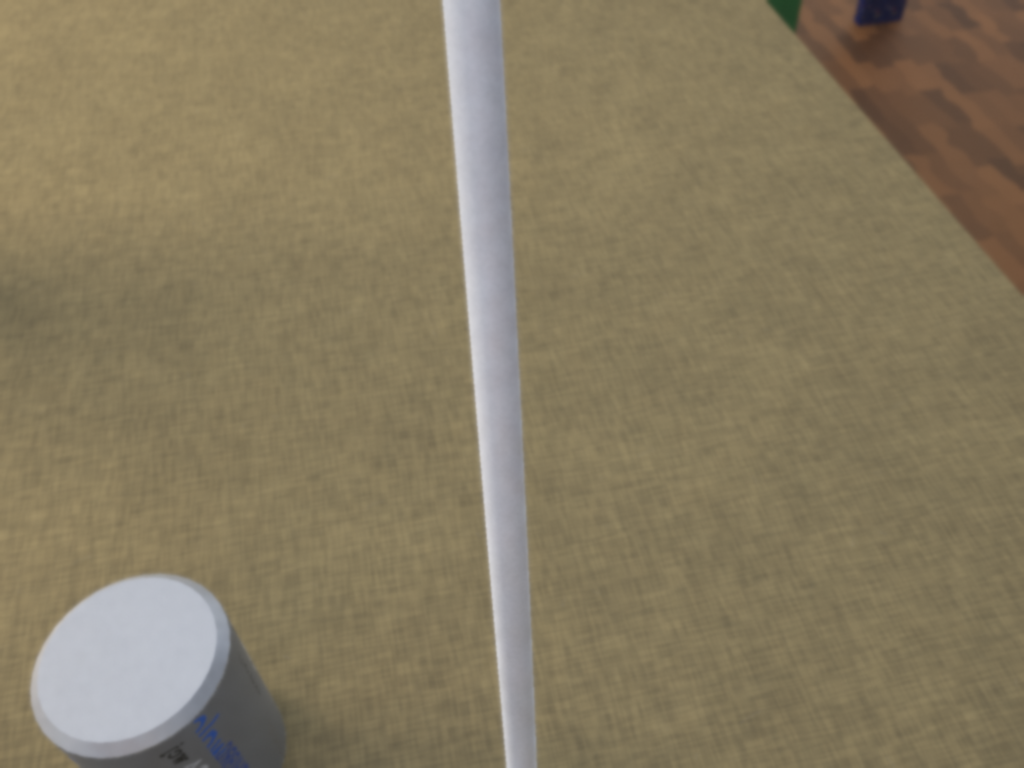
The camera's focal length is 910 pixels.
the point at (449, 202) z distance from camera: 70 cm.
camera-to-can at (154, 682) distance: 34 cm.
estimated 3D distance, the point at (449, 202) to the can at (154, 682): 45 cm.
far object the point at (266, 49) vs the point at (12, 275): The point at (266, 49).
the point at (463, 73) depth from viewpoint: 11 cm.
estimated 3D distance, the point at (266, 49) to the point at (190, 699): 71 cm.
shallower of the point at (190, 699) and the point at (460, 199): The point at (460, 199).
